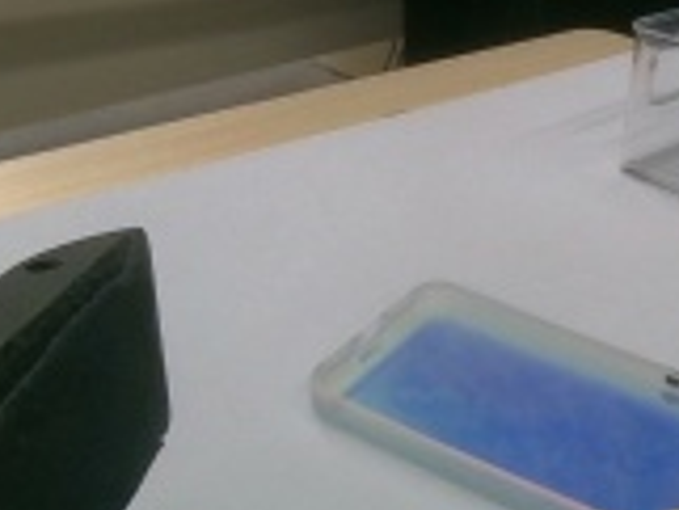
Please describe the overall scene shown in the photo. The photo shows a white surface with a light wooden edge. A flat, rounded rectangular object with a pale rim and a blue interior lies at the lower right, and part of a clear, transparent object is visible at the upper right. A dark, angular object occupies the lower left.
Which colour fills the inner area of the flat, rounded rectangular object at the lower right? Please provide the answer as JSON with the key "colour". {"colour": "blue"}
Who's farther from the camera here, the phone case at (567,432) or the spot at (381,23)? spot at (381,23)
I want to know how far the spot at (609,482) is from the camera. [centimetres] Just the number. 25.2
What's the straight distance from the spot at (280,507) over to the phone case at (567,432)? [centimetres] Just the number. 8.5
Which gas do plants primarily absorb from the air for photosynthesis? Carbon dioxide
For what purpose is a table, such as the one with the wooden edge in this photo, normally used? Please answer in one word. Support
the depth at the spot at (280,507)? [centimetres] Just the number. 25.2
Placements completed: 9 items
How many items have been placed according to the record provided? According to the record, 9 items have been placed.
